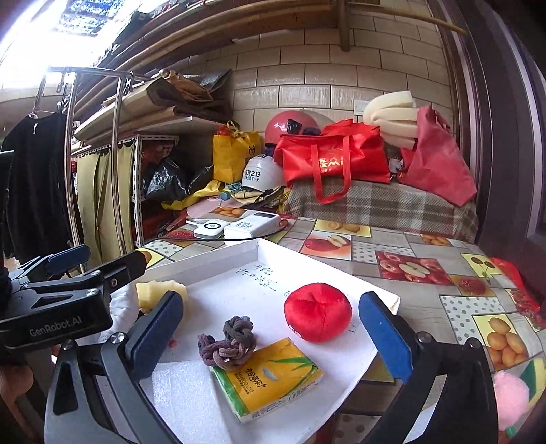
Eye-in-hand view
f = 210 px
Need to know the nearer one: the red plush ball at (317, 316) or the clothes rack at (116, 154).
The red plush ball.
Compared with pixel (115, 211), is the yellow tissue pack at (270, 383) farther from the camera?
No.
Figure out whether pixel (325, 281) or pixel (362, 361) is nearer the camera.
Pixel (362, 361).
